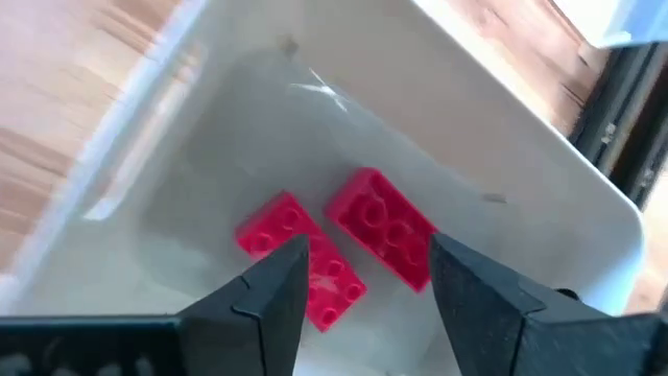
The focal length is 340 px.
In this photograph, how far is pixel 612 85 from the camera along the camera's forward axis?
0.229 meters

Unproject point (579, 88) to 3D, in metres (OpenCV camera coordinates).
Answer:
(0.169, -0.071, 0.236)

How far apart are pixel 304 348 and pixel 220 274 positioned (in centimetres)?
6.4

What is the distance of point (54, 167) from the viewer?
139 mm

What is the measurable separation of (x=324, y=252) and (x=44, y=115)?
12.9 centimetres

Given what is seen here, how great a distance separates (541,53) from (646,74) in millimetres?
83

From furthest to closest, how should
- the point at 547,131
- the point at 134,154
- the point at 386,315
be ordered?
the point at 386,315, the point at 134,154, the point at 547,131

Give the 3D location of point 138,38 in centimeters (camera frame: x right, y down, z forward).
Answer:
(-8.7, -6.5, 14.5)

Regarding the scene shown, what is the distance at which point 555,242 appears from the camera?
0.173m

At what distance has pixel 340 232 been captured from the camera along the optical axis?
7.29 inches

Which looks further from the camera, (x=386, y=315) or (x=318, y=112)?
(x=386, y=315)

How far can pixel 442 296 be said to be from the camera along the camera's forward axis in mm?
94

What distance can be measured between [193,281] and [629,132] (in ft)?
1.016

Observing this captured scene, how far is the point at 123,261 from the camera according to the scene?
15.2cm

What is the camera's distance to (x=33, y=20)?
0.433 ft

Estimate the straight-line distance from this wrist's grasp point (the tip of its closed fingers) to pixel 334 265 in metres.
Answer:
0.053

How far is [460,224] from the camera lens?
0.681ft

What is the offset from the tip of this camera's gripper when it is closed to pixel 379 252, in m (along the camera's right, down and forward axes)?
(0.009, 0.013, 0.061)

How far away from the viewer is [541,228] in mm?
181

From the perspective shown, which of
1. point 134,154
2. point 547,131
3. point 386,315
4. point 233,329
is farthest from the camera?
point 386,315

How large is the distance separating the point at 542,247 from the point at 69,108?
0.766 ft

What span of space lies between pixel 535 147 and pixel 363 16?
0.084m

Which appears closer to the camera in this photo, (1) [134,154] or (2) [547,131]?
(2) [547,131]

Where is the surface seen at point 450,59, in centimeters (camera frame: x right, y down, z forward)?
(3.7, -4.3, 11.2)

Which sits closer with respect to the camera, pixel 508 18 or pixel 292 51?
pixel 292 51

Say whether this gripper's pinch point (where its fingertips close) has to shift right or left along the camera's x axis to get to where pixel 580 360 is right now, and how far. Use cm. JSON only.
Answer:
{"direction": "right", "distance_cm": 2.4}

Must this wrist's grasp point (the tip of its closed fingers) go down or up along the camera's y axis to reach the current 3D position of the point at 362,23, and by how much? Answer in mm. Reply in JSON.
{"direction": "up", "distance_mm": 77}
